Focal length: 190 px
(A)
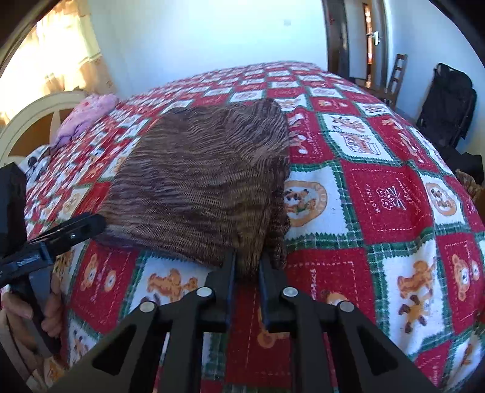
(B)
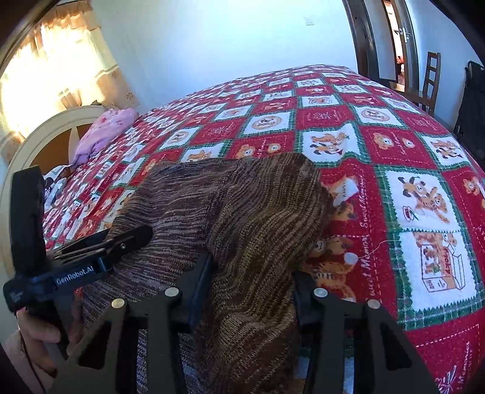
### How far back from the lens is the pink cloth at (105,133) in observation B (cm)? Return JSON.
{"result_cm": 89.8}

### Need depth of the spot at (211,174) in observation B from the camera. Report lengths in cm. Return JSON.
{"result_cm": 15.5}

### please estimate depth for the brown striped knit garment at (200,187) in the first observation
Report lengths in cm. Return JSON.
{"result_cm": 15.3}

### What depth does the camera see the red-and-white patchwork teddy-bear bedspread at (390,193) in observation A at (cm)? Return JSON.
{"result_cm": 13.6}

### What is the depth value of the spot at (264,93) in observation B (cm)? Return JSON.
{"result_cm": 42.2}

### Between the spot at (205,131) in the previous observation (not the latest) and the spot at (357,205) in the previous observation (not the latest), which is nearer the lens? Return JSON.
{"result": "spot at (357,205) in the previous observation (not the latest)"}

